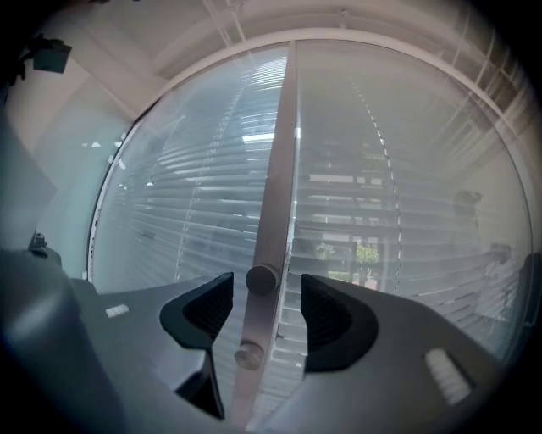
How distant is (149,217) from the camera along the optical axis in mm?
254

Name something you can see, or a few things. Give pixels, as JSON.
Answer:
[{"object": "vertical grey metal frame post", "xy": [275, 187]}]
